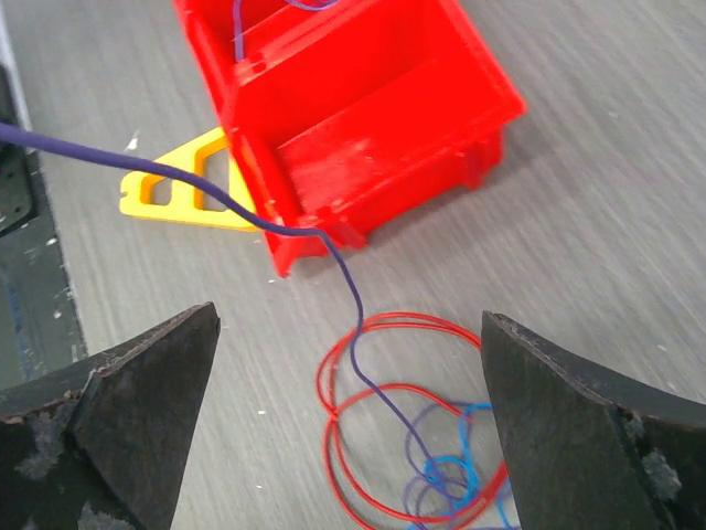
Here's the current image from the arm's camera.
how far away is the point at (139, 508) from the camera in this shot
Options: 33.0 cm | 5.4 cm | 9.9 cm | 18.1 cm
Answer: 9.9 cm
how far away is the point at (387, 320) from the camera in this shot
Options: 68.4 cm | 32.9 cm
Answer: 32.9 cm
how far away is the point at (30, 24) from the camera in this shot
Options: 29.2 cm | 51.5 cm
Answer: 51.5 cm
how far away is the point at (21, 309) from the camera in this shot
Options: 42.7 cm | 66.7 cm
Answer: 42.7 cm
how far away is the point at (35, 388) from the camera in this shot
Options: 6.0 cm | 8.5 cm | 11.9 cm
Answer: 8.5 cm
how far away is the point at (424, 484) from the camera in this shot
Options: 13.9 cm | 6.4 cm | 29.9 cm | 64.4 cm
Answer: 29.9 cm
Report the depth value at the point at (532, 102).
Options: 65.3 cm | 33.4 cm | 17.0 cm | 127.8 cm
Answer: 33.4 cm
